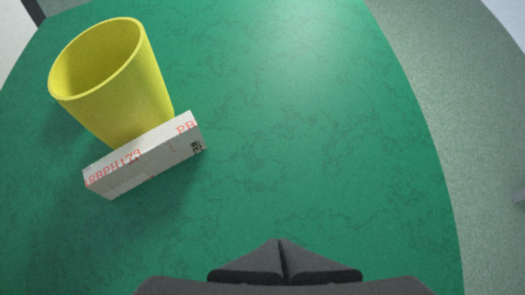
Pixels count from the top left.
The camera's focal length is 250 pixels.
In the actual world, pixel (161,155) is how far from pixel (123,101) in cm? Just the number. 8.7
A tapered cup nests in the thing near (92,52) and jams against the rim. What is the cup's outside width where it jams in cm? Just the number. 12.3
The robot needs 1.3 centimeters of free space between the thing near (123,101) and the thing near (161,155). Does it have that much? No
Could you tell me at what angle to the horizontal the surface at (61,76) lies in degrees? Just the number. 89
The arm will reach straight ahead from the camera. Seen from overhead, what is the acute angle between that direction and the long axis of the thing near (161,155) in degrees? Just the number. 57
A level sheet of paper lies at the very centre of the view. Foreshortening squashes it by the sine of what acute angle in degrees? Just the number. 64
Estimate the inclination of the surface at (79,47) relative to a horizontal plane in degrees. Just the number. 89
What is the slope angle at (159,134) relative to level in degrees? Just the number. 0
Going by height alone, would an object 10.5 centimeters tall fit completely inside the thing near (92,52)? Yes
